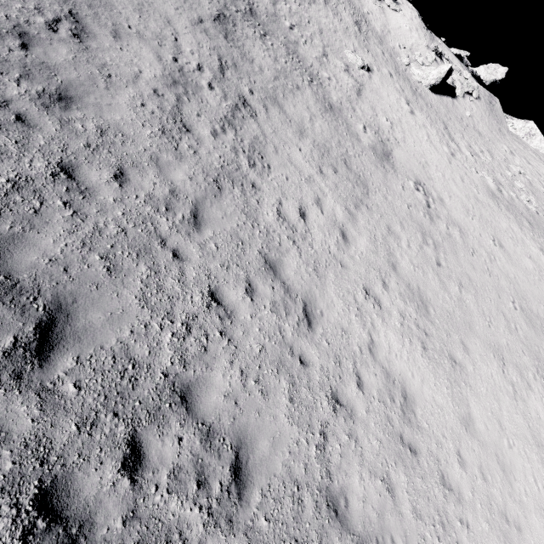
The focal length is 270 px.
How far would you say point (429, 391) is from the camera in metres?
8.96

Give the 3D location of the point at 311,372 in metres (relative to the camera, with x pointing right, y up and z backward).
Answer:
(1.03, -2.61, -7.06)

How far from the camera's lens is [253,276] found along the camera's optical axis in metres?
7.42

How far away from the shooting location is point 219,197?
8.05 metres

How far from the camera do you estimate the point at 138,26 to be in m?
9.55

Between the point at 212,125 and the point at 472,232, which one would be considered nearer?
the point at 212,125

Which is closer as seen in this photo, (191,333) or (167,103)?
(191,333)

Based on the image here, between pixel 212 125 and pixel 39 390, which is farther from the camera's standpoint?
pixel 212 125

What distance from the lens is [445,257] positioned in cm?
1328

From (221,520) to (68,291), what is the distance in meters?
4.74

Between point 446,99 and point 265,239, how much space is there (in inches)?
1203

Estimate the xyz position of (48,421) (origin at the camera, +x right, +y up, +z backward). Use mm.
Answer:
(-3236, -2164, -3945)

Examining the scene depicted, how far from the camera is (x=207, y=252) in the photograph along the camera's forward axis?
694cm

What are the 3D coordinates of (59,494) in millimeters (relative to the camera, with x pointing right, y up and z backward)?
(-2878, -3017, -3691)

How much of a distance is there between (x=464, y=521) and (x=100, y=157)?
1324 cm

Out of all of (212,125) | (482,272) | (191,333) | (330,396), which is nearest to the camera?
(191,333)

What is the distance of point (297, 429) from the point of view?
6148 mm

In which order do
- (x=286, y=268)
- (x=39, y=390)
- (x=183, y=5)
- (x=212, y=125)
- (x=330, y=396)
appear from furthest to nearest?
(x=183, y=5), (x=212, y=125), (x=286, y=268), (x=330, y=396), (x=39, y=390)

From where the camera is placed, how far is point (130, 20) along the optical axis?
9.43m

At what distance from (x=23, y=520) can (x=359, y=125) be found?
19.2 m

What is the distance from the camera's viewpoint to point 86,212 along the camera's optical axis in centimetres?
561

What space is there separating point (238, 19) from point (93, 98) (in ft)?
39.2

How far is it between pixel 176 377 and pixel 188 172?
5.57 meters
